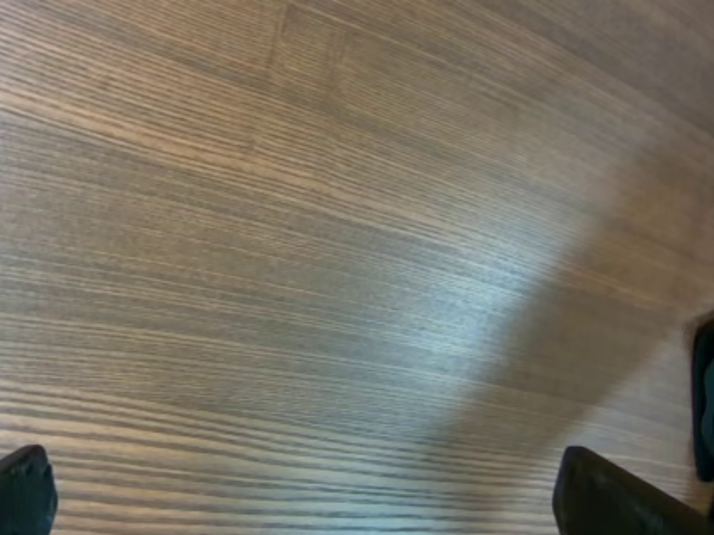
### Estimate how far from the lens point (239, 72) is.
about 28.4 cm

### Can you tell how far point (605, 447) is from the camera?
about 44.1 cm

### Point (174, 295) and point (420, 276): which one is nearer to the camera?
point (174, 295)

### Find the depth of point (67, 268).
about 25.0 cm

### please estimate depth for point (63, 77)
about 24.4 cm

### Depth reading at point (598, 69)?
about 40.7 cm

